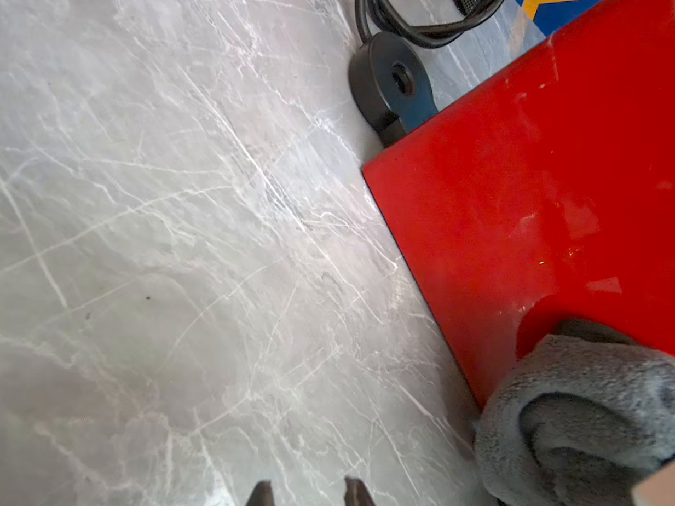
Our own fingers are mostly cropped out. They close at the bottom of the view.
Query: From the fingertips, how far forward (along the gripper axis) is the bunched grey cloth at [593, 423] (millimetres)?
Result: approx. 64 millimetres
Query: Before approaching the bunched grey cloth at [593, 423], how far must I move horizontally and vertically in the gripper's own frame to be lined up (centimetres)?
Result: right 13.0 centimetres; down 4.0 centimetres
